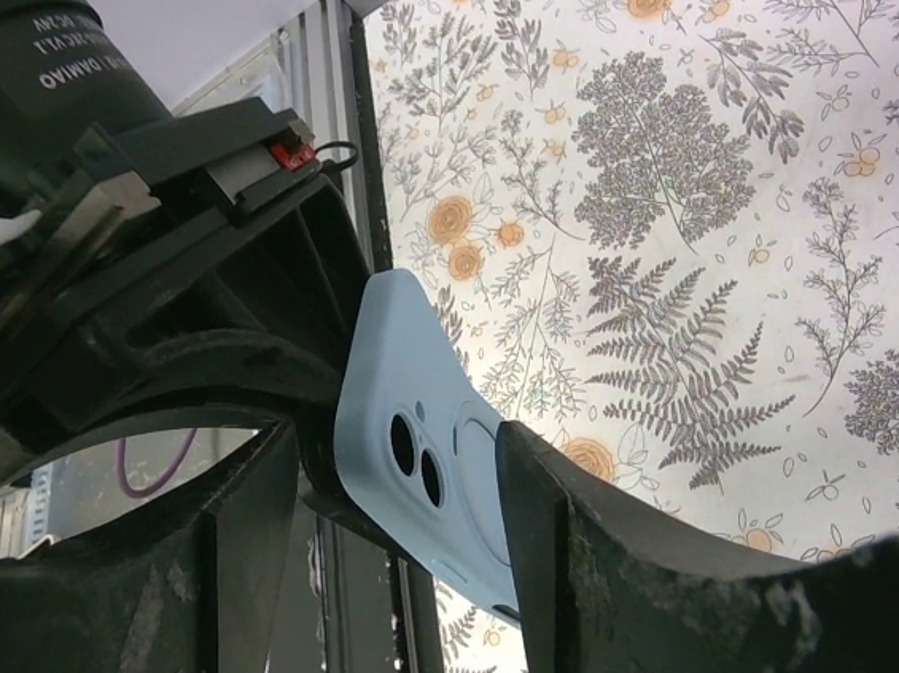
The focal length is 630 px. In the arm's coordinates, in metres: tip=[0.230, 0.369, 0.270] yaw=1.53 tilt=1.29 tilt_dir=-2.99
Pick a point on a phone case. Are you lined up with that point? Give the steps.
Phone case: at (416, 455)
Where the gripper would land if lowered vertically: (391, 439)
Offset right in the picture ≈ 0.000 m
Offset up in the picture ≈ -0.002 m
Picture right, in the arm's axes = (cos(yaw), sin(yaw)) = (cos(1.53), sin(1.53)) = (0.041, 0.999)
Picture up, in the arm's axes = (-sin(yaw), cos(yaw)) = (-0.999, 0.041)
Move = offset right * picture right + offset up * picture up = 0.000 * (0.041, 0.999) + (-0.002) * (-0.999, 0.041) = (0.002, 0.000) m
Goal = tip + move = (0.230, 0.369) + (0.002, 0.000) = (0.232, 0.369) m
Length of the move = sqrt(0.002^2 + 0.000^2) = 0.002 m
Lined up (within 0.02 m)? 0.002 < 0.02, so yes
